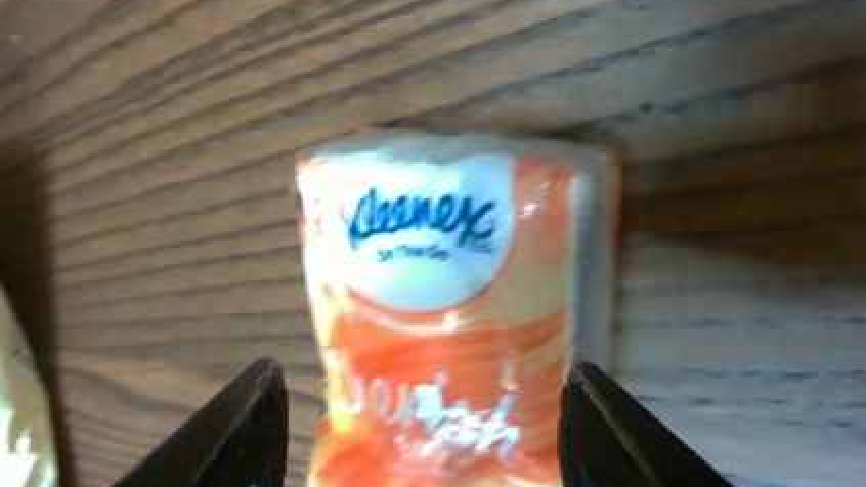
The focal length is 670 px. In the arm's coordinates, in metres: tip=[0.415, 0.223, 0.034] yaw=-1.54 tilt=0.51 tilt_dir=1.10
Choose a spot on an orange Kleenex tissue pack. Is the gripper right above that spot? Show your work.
Orange Kleenex tissue pack: at (459, 222)
Going straight down, the gripper lands at: (454, 358)
Offset right in the picture ≈ 0.001 m
Offset up in the picture ≈ 0.023 m
Picture right, in the arm's axes = (cos(yaw), sin(yaw)) = (cos(-1.54), sin(-1.54)) = (0.031, -1.000)
Picture up, in the arm's axes = (-sin(yaw), cos(yaw)) = (1.000, 0.031)
Move = offset right * picture right + offset up * picture up = 0.001 * (0.031, -1.000) + 0.023 * (1.000, 0.031) = (0.023, 0.000) m
New position = tip + move = (0.415, 0.223) + (0.023, 0.000) = (0.438, 0.223) m
Length of the move = sqrt(0.023^2 + 0.000^2) = 0.023 m
Lined up (within 0.02 m)? 0.023 >= 0.02, so no
